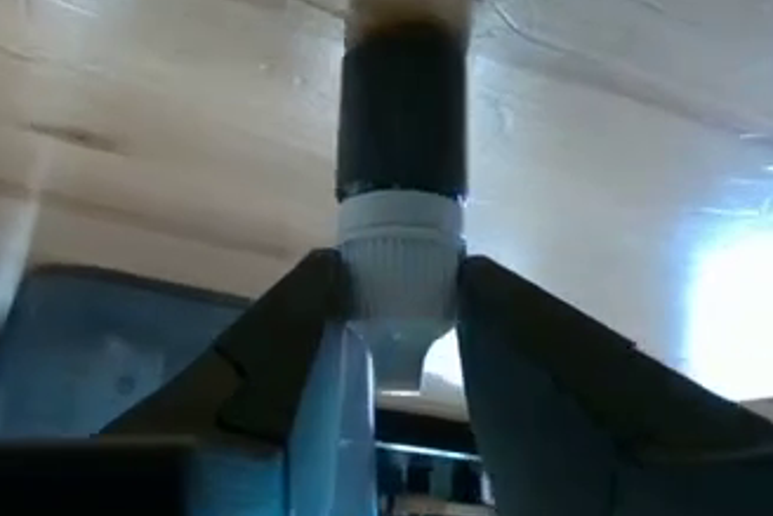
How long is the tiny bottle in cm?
5.0cm.
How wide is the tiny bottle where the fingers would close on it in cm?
1.6cm.
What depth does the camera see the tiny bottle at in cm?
10.2cm.
